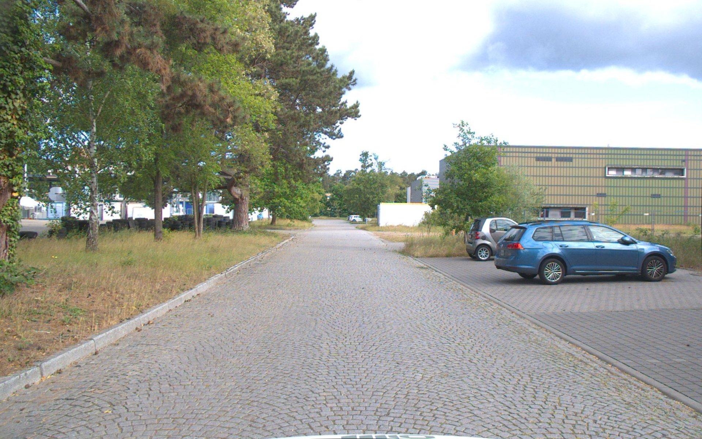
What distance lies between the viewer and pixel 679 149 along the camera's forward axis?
7890 centimetres

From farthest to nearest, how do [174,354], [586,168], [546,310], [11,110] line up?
[586,168], [546,310], [11,110], [174,354]

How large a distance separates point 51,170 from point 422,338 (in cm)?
1369

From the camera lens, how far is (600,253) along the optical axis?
1453 centimetres

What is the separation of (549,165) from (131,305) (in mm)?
75405

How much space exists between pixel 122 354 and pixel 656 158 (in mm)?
84089

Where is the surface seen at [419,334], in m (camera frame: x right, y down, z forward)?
(0.82, 1.48, 7.72)

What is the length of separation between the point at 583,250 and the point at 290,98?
20.3 meters

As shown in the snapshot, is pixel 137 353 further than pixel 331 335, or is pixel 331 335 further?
pixel 331 335

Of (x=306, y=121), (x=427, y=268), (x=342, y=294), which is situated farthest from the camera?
(x=306, y=121)

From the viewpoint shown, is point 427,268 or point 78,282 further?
point 427,268

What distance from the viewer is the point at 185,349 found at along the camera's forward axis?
272 inches

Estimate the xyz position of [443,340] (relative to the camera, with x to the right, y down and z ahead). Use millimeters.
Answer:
(1099, 1503, 7463)

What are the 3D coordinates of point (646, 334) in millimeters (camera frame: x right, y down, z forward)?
(4112, 1600, 8369)

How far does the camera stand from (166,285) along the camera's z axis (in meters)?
11.3

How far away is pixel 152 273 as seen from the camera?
12451 millimetres

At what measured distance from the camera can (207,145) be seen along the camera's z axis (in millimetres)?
21776

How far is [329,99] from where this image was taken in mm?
30975

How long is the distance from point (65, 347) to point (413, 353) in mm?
3788

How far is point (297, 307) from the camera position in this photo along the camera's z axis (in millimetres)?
9802

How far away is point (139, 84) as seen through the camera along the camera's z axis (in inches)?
689

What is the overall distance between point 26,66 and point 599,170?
259ft
